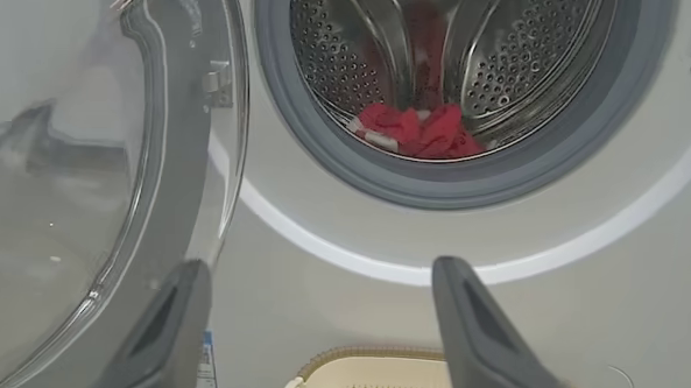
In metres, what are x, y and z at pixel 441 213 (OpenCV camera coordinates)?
(0.092, 0.020, 0.554)

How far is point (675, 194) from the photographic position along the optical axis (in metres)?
0.504

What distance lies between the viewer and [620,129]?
50.1 cm

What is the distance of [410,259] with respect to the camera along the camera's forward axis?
0.564 m

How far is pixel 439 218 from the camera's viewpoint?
0.556 metres

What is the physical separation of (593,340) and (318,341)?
28.5cm

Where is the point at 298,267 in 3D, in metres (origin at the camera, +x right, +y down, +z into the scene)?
(-0.047, 0.075, 0.571)

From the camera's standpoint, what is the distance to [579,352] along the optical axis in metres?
0.604

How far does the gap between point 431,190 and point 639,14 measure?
21.9 centimetres

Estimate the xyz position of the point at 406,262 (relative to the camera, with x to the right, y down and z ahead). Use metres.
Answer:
(0.060, 0.069, 0.566)

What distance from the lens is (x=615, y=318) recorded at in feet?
1.894

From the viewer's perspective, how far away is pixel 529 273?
0.557 meters

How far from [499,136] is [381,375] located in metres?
0.280

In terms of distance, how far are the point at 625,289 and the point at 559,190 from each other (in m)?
0.124

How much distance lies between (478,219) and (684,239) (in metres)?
0.183

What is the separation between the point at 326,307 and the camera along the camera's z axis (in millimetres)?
586

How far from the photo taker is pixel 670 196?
50.6cm

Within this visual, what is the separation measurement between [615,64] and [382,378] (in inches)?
14.92
